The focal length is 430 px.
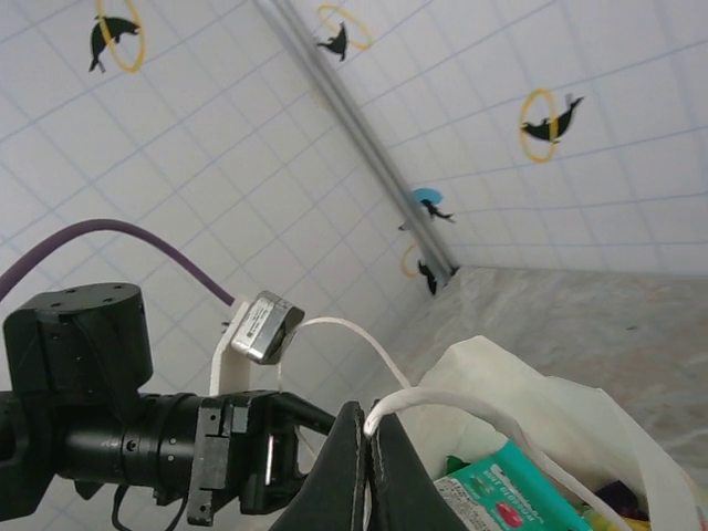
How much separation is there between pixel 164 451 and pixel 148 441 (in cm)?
1.1

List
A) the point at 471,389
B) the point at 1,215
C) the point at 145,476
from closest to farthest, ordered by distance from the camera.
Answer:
the point at 145,476
the point at 471,389
the point at 1,215

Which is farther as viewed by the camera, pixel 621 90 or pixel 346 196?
pixel 346 196

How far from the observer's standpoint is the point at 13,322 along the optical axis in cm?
23.8

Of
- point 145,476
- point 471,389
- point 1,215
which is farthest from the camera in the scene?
point 1,215

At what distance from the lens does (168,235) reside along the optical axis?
25.98 inches

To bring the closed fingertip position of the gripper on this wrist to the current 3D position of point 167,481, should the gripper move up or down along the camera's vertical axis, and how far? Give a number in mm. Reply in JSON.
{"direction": "down", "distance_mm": 93}

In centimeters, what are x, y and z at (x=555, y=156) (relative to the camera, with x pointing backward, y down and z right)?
(-58.2, -14.8, 26.7)

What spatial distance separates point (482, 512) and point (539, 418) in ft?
0.27

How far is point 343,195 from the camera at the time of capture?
816 millimetres

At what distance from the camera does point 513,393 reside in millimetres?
303

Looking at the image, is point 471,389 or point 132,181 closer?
point 471,389

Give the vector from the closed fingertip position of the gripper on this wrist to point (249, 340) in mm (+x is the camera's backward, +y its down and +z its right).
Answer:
(-168, 10, -68)

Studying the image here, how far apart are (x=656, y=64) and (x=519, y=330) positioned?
374mm

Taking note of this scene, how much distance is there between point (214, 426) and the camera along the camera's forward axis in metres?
0.23

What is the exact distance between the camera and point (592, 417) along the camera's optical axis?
27.4cm

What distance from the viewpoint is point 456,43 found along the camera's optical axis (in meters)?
0.56

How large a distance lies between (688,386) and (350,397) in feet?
1.81

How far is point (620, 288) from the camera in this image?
59.3 cm

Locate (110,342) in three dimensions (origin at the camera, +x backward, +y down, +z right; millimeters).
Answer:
(-248, 44, -143)

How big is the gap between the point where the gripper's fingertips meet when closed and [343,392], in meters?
0.77

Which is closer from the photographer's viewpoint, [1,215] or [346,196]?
[1,215]

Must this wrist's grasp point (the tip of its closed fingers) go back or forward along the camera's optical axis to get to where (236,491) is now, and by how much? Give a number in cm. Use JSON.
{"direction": "forward", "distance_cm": 14.7}

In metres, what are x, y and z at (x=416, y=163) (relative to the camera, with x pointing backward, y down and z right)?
(-0.789, -0.187, 0.106)

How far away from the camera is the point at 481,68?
56.4cm

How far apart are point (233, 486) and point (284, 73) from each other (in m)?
0.69

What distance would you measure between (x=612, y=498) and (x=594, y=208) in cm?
42.2
